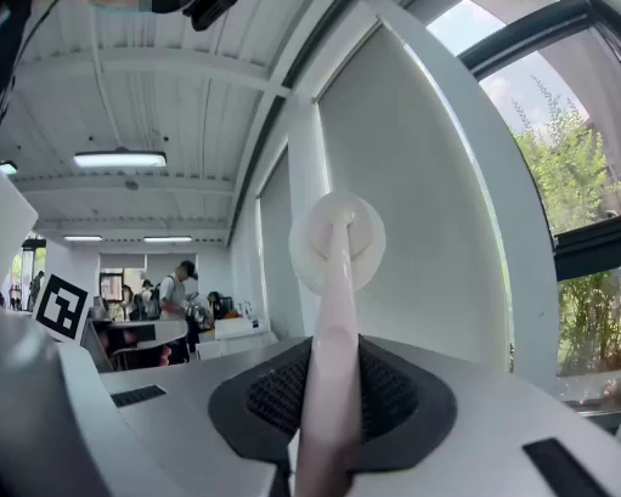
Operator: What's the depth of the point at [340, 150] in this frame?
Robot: The z-distance from the camera to the point at [340, 150] is 1104 mm.
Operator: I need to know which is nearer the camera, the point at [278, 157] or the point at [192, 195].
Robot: The nearer to the camera, of the point at [278, 157] and the point at [192, 195], is the point at [278, 157].
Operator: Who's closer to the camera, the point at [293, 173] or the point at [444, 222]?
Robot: Depth-wise, of the point at [293, 173] and the point at [444, 222], the nearer is the point at [444, 222].
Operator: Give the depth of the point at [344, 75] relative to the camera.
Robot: The point at [344, 75] appears at a camera distance of 1036 mm.
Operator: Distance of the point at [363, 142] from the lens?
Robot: From the viewpoint of this photo, the point at [363, 142] is 927 mm away.
